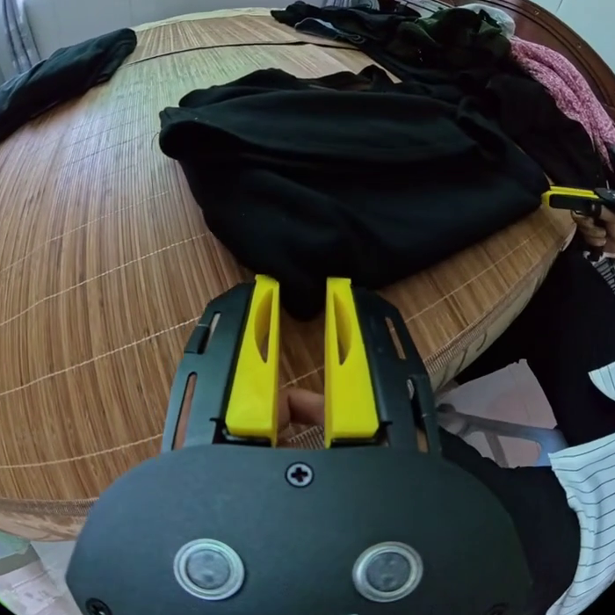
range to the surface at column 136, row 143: 28 cm.
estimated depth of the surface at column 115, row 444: 16 cm.
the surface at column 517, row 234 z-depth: 33 cm.
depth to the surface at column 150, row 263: 22 cm.
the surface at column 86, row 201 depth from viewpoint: 23 cm.
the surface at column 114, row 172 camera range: 26 cm.
